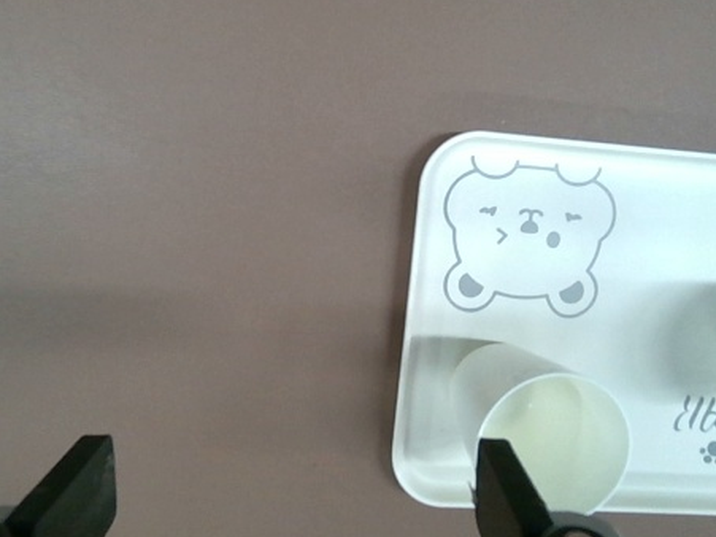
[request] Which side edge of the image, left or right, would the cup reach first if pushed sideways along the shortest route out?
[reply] right
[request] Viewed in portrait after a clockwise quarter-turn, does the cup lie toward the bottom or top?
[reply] bottom
